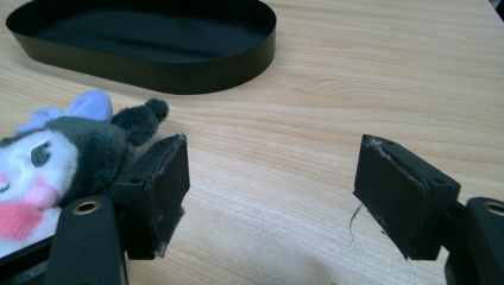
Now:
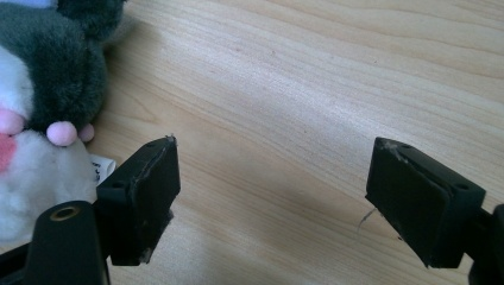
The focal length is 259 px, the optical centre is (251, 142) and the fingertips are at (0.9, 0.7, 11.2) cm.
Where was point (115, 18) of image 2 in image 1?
[152, 129]
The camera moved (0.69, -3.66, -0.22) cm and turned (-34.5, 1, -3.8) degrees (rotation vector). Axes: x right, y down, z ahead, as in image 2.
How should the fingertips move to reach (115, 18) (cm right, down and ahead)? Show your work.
In image 1: (152, 129)
Lens distortion: small
With the camera's turn undone = (152, 129) rotated by (34.5, -1, 3.8) degrees = (127, -67)
Parallax in y = -67 - 18 = -85 px
Pixels from centre = -67 - 142 = -209 px
Depth = (focal length * move down - pixels from centre * move ahead) / parallax = (259 * (-3.66) - (-209) * (-0.22)) / (-85) = (-947.94 - 45.98) / (-85) = -993.92 / (-85) = 11.7 cm
Right of the camera = (x - centre x) * depth / focal length = (115 - 251) * 11.7 / 259 = -6.1 cm
Down from the camera = (y - centre y) * depth / focal length = (18 - 142) * 11.7 / 259 = -5.6 cm
From the fingertips = (right, down, depth) - fingertips = (-6.1, -5.6, 11.7) - (0.9, 0.7, 11.2) = (-7.0, -6.3, 0.5) cm
Is that point where the fingertips would close? no
